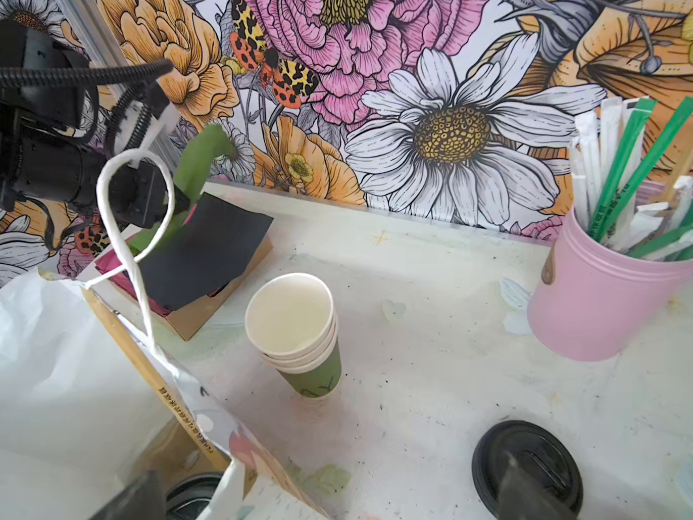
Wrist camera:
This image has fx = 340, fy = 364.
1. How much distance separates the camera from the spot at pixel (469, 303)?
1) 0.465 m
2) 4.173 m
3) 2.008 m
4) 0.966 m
1
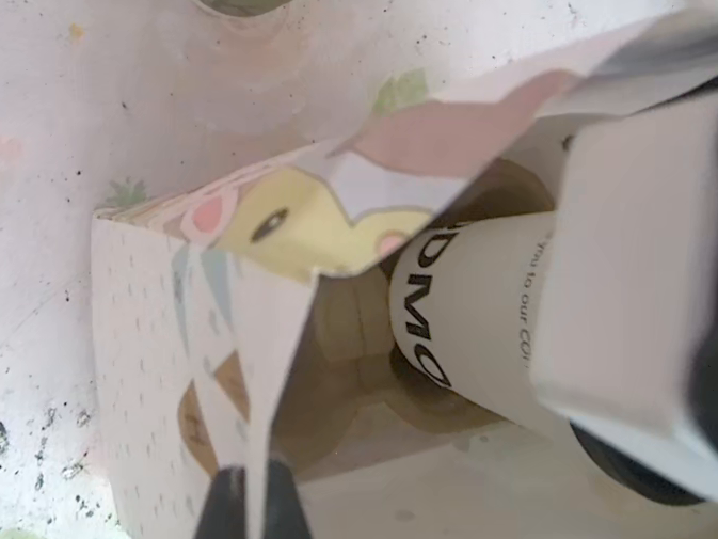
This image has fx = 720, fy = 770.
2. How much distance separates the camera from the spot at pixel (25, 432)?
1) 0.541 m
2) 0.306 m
2
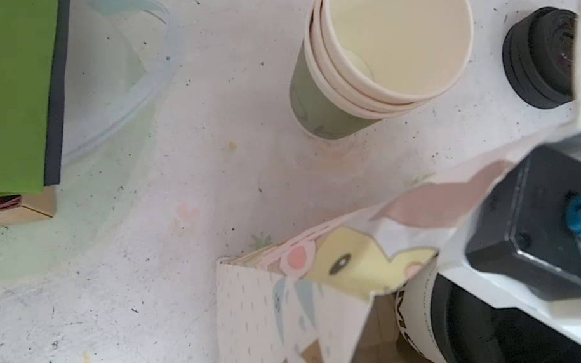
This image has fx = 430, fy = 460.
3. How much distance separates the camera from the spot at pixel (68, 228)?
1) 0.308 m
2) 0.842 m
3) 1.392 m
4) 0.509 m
1
